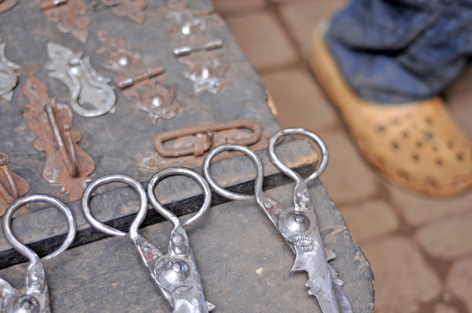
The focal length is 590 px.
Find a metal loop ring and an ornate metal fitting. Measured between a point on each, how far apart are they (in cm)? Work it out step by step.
Metal loop ring: pixel (38, 199), depth ≈ 43.8 cm
Ornate metal fitting: pixel (202, 143), depth ≈ 50.0 cm
Difference across the image ≈ 12.5 cm
Depth difference = 50.0 − 43.8 = 6.2 cm
Total distance = √(difference across the image² + depth difference²) = √(12.5² + 6.2²) = 14.0 cm
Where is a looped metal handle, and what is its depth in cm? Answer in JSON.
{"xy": [62, 149], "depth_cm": 46.5}
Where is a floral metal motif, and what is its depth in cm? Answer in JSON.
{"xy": [51, 141], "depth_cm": 49.3}
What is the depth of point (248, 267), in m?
0.454
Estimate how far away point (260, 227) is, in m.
0.469
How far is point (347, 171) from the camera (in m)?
0.731
